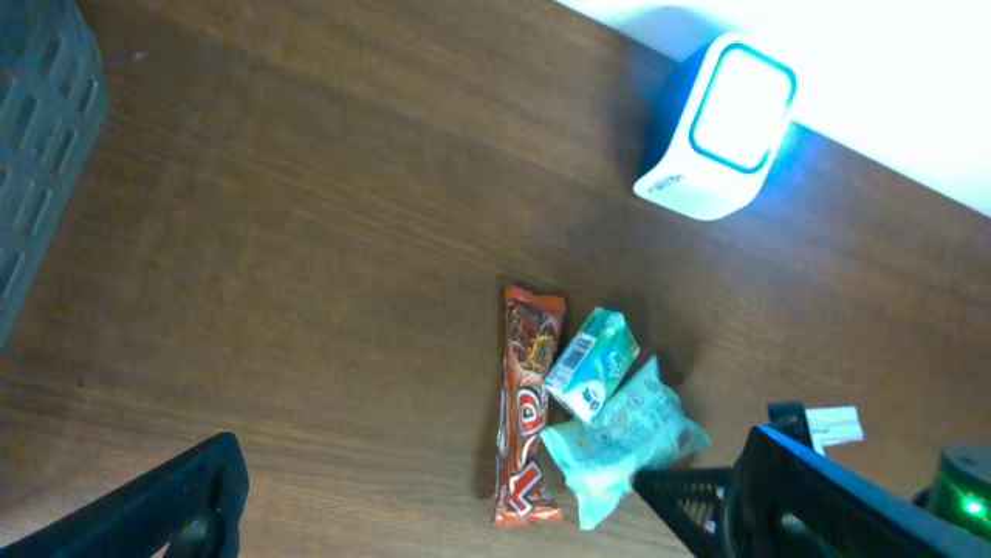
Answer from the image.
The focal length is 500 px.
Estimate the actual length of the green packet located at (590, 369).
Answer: 8.2cm
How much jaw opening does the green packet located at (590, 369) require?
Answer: 4.9cm
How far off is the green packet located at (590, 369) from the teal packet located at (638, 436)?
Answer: 6.4cm
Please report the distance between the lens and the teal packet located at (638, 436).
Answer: 38.1cm
